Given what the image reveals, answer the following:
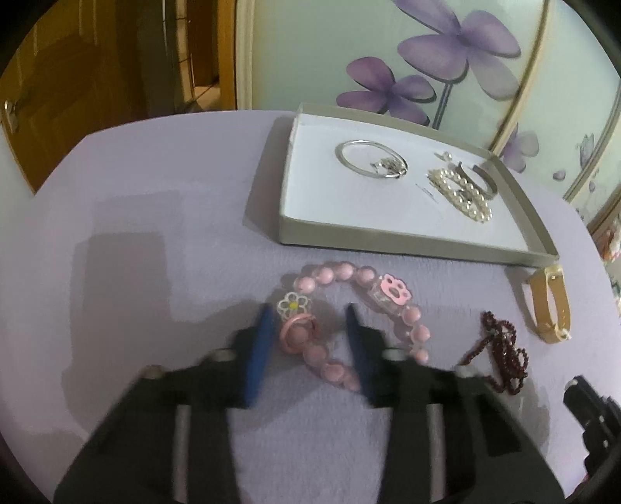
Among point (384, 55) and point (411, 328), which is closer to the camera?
point (411, 328)

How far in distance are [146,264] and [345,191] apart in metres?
0.163

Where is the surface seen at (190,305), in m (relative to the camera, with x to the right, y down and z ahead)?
(-0.071, 0.031, 0.126)

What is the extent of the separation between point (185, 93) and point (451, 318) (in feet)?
9.124

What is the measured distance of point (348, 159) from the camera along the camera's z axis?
0.219 meters

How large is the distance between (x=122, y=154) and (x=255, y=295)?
259 millimetres

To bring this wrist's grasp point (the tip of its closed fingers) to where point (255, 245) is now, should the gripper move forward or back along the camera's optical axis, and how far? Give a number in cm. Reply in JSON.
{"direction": "forward", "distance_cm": 2.4}

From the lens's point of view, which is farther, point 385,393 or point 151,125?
point 151,125

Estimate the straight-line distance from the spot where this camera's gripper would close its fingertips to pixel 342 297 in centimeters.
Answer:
2.3

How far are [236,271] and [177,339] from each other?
0.055 meters

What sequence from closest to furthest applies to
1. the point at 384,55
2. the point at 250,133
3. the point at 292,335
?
1. the point at 292,335
2. the point at 250,133
3. the point at 384,55

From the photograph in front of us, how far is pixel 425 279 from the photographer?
0.502ft

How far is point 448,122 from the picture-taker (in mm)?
555

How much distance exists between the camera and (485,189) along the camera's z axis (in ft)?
0.778

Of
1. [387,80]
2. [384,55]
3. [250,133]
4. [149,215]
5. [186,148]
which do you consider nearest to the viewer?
[149,215]

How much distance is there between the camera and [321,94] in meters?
0.532

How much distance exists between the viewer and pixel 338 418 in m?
0.100

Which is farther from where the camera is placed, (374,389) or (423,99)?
(423,99)

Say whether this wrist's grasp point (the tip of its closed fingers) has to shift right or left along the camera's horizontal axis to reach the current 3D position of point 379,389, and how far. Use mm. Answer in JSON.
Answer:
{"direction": "right", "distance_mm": 26}

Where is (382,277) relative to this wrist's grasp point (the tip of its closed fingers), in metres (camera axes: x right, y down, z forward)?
(0.044, -0.020, 0.010)

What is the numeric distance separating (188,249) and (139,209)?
0.074m

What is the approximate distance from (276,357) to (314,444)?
0.052 m

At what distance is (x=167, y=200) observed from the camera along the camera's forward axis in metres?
0.171

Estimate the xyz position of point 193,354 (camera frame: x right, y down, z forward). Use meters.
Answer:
(-0.064, 0.056, 0.111)

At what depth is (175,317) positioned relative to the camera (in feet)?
0.396

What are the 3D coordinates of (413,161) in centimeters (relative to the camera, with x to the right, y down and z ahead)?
(11.6, -10.3, 23.6)

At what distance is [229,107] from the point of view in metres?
0.531
